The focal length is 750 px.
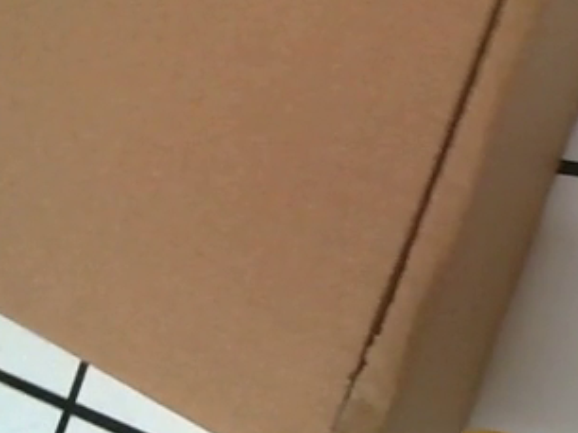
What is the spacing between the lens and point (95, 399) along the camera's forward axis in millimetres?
238

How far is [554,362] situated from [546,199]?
4.0 centimetres

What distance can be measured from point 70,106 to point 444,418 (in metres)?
0.12

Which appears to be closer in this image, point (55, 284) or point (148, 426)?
point (55, 284)

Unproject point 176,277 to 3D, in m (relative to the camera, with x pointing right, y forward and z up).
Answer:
(-0.024, 0.168, -0.013)

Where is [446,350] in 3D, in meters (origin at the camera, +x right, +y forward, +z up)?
(0.033, 0.151, -0.028)

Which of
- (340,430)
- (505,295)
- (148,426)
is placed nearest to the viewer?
(340,430)

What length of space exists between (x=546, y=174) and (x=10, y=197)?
0.14 m

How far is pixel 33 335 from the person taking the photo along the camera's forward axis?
0.26m

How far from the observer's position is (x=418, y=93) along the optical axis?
150 mm

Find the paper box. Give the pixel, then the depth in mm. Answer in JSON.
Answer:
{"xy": [203, 61], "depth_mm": 184}

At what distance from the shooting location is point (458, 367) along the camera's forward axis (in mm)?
159

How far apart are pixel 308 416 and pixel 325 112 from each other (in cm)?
6.3

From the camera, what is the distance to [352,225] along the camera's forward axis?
14.9 cm

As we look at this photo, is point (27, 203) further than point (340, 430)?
Yes

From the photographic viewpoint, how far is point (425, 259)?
0.14 m

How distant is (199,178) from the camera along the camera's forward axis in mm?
173

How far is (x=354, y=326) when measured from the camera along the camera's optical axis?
14.3 cm
